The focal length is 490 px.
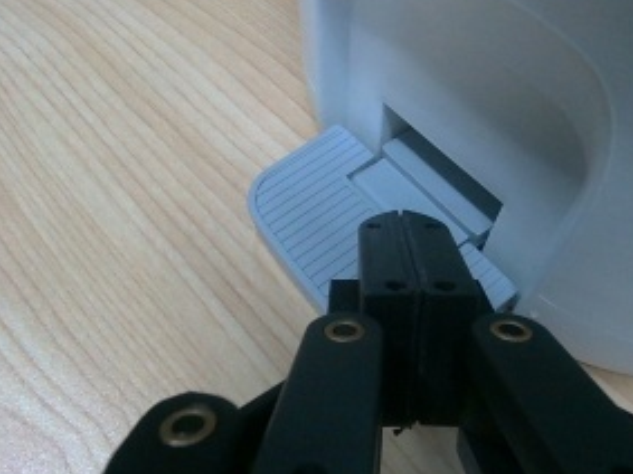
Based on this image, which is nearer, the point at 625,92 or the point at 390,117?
the point at 625,92

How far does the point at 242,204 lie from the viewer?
0.14 m

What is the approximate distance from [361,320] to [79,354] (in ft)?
0.25

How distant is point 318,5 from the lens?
11.6cm

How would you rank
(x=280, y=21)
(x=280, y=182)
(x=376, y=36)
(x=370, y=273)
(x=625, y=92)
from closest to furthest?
(x=625, y=92) → (x=370, y=273) → (x=376, y=36) → (x=280, y=182) → (x=280, y=21)

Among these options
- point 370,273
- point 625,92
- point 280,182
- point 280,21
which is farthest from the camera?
point 280,21

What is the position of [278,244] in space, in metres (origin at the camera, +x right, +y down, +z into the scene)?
(-0.009, 0.002, 0.124)

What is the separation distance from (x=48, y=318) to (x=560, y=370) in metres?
0.12

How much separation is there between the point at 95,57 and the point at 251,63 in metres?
0.06

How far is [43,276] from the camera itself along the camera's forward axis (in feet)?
0.43

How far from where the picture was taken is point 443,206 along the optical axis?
0.12 m

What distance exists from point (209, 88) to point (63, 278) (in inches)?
3.25

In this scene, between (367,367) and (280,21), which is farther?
(280,21)

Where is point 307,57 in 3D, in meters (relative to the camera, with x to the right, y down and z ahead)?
(-0.002, -0.052, 0.139)

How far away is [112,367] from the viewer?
116 millimetres

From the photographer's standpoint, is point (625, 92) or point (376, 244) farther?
point (376, 244)

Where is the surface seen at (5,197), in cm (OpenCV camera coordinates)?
(-8.9, -1.1, 14.6)

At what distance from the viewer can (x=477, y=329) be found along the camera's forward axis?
0.07 m

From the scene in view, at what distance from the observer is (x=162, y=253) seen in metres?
0.13

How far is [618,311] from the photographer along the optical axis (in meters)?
0.09

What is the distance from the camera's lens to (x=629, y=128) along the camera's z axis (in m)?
0.06

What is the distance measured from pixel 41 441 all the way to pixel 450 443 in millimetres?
87
